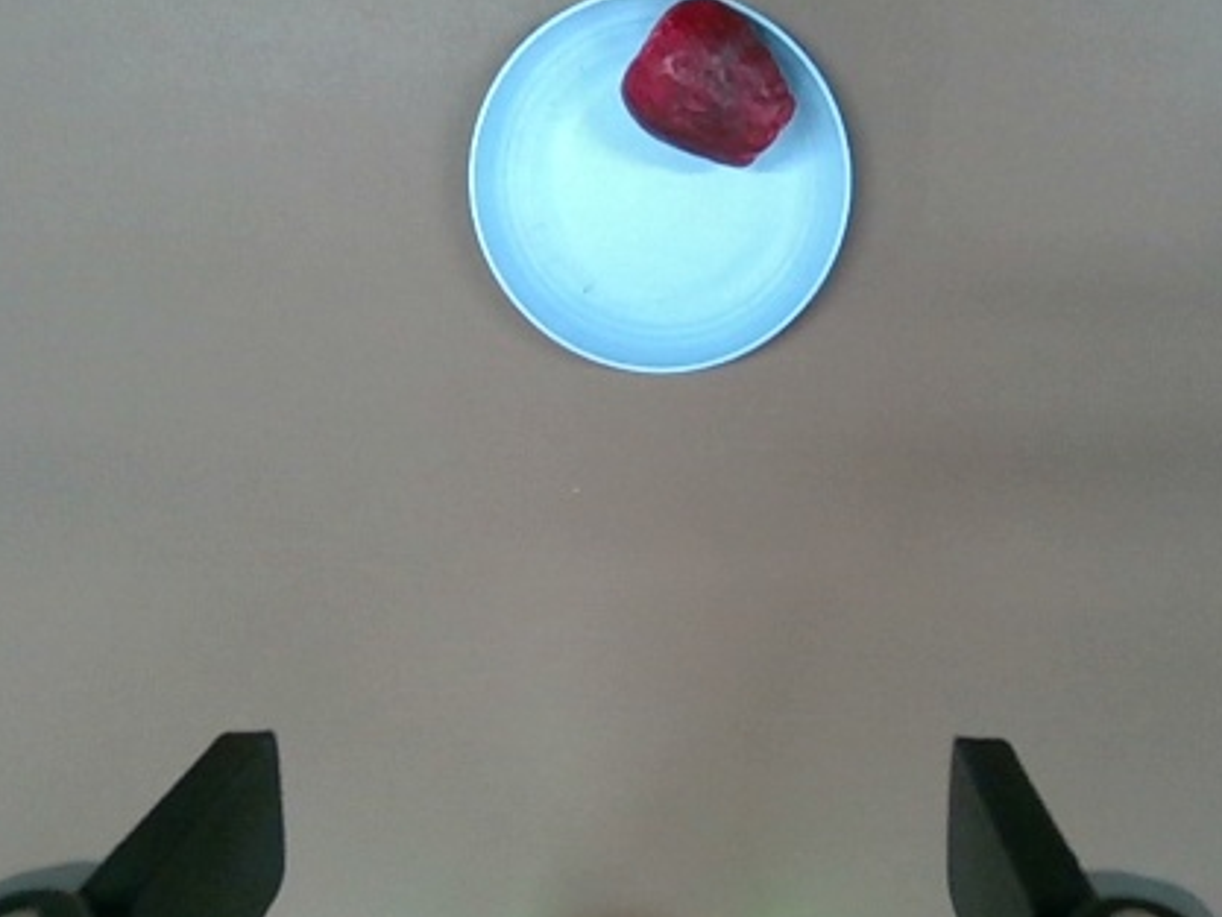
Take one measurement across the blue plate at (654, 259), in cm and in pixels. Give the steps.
True size ≈ 19.9 cm
Opposite edges: (470, 178), (851, 178)
Apparent size = 851 − 470 = 381 px
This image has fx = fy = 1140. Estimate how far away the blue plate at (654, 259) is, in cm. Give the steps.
Distance = focal length × true size ÷ apparent size = 1140 × 19.9 ÷ 381 = 59.5 cm
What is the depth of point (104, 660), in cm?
69.0
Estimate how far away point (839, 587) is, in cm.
65.8
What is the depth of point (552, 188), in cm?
60.9
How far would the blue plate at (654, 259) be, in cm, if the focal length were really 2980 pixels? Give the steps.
Distance = focal length × true size ÷ apparent size = 2980 × 19.9 ÷ 381 = 155.6 cm
